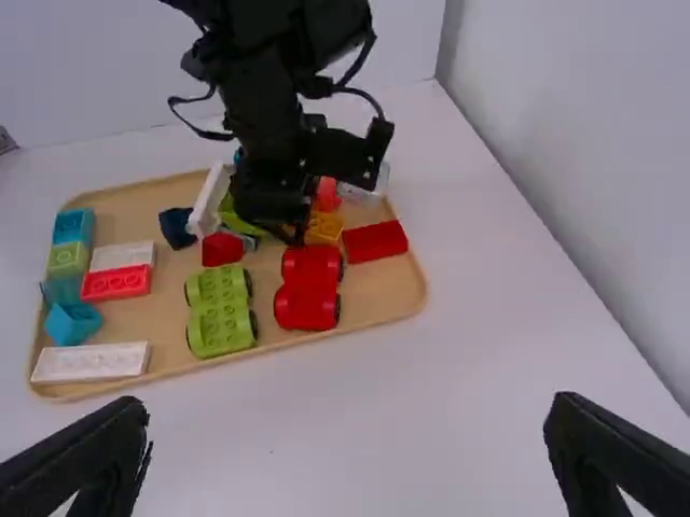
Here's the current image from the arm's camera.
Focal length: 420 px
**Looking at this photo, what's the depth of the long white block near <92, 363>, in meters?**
About 0.379 meters

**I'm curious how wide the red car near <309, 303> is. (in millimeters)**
About 54 millimeters

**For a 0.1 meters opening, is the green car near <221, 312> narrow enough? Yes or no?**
Yes

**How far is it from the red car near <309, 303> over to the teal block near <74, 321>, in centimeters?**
About 21.7 centimeters

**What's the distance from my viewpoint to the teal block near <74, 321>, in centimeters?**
About 38.7 centimeters

